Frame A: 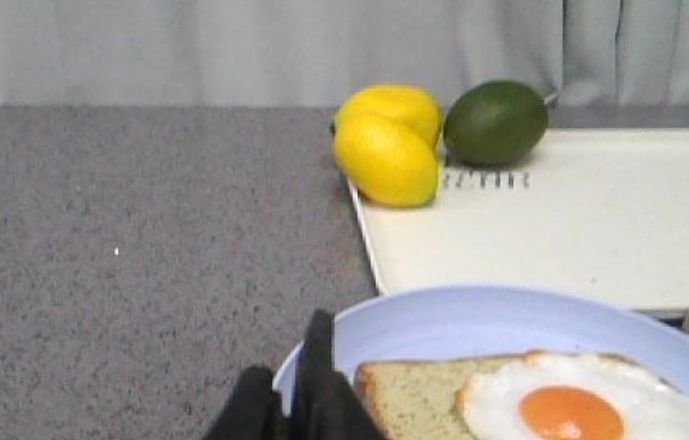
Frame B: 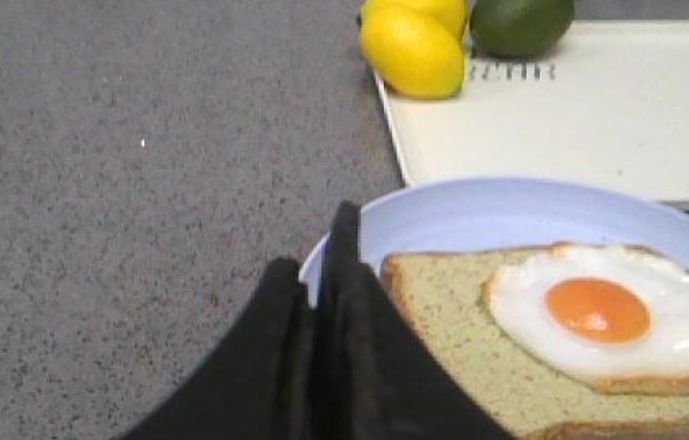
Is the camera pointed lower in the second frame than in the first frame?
yes
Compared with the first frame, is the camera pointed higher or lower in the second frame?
lower
